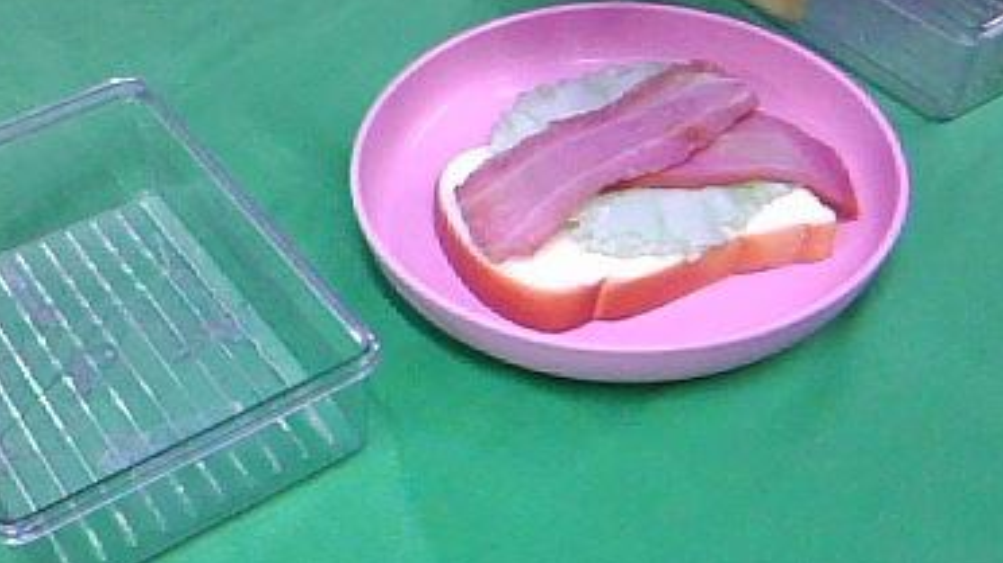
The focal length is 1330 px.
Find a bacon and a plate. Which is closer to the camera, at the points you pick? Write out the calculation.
Bacon: pixel (521, 195), depth ≈ 50.5 cm
Plate: pixel (443, 103), depth ≈ 56.5 cm
Depths: 50.5 < 56.5
Answer: bacon
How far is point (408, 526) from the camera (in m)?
0.444
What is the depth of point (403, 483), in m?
0.456
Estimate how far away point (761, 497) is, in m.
0.445
